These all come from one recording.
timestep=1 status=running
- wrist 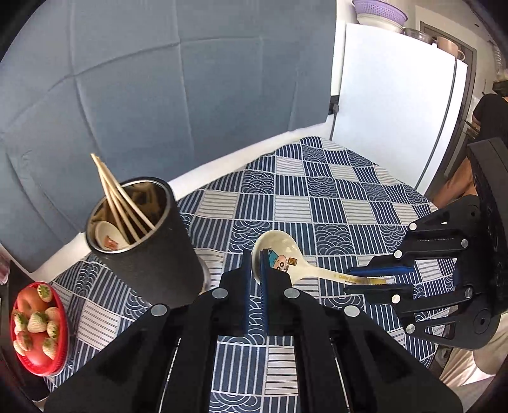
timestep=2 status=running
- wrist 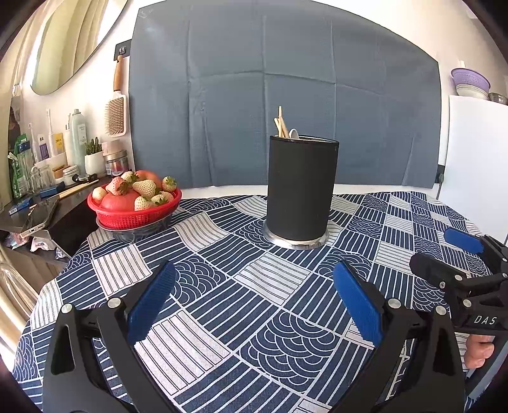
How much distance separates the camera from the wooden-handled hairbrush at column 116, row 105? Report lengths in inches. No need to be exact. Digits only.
15

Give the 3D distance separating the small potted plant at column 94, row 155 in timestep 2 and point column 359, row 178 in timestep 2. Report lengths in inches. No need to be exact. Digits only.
32

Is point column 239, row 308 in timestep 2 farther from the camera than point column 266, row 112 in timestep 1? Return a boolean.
false

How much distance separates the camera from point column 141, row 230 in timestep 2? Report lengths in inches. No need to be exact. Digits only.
10

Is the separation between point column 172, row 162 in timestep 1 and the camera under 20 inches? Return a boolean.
true

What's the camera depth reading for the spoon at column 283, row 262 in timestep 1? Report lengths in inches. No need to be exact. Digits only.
5

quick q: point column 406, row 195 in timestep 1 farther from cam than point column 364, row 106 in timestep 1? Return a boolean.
false

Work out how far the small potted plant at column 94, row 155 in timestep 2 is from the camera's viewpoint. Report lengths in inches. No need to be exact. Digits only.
16

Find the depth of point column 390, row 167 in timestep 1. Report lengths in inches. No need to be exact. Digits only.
27

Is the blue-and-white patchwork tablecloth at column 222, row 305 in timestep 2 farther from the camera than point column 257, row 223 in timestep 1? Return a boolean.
false

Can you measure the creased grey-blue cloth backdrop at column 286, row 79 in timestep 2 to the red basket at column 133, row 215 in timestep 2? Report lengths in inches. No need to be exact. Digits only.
19

